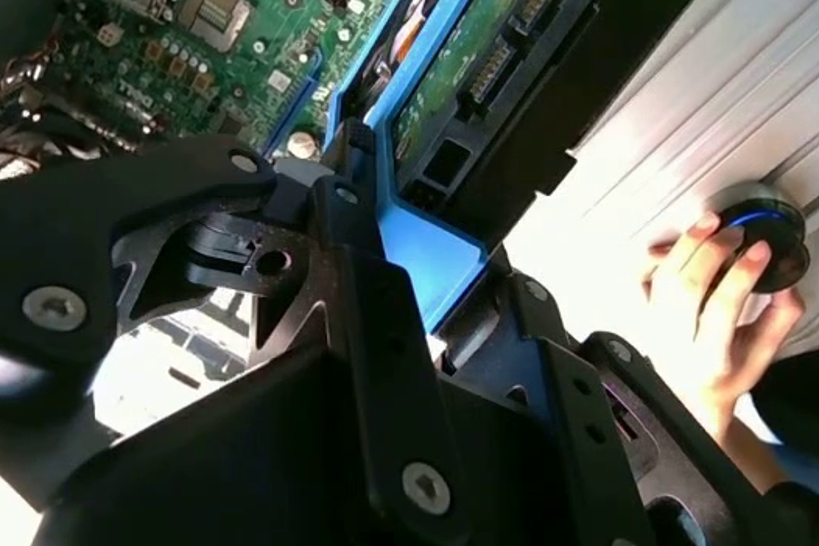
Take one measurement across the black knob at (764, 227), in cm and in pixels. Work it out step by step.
True size ≈ 7.3 cm
Edge pixels: (738, 184), (796, 280)
Size in pixels = √((796 - 738)² + (280 - 184)²) = 112 px
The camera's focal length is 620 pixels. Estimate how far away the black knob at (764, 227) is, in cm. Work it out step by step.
Distance = focal length × true size / size in pixels = 620 × 7.3 / 112 = 40.4 cm
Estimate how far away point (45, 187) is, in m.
0.083
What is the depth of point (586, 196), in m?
0.450
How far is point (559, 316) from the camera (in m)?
0.123
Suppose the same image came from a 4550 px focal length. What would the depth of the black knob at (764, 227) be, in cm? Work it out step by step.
Distance = focal length × true size / size in pixels = 4550 × 7.3 / 112 = 296.6 cm
